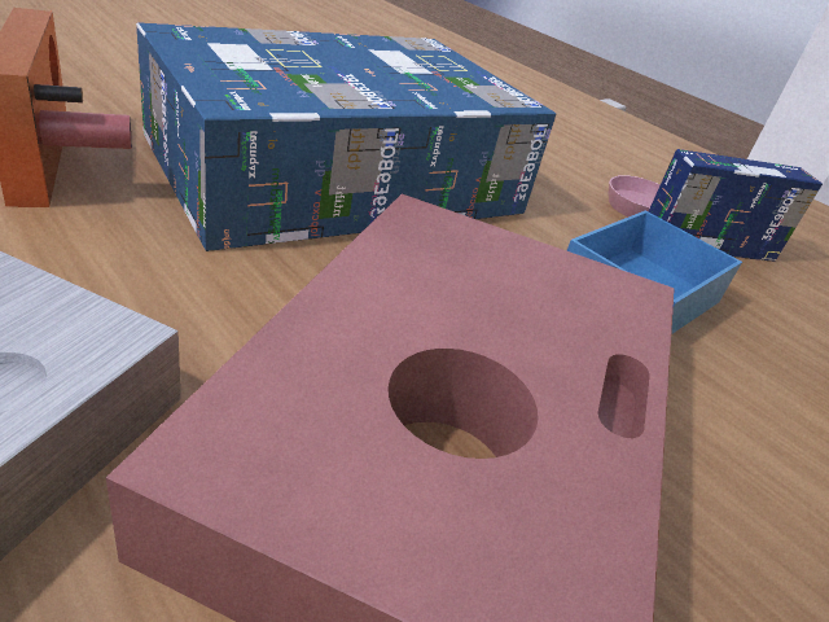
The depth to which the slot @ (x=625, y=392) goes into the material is 0.6 in.
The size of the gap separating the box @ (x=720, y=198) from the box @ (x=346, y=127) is 3.4 in.
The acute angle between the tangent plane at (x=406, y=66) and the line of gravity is 90 deg.
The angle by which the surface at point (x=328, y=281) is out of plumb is 90 deg.
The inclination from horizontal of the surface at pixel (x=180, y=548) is 90 deg.
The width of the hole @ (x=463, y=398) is 2.1 in.
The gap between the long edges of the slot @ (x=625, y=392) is 0.7 in.
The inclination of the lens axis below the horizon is 36 deg.
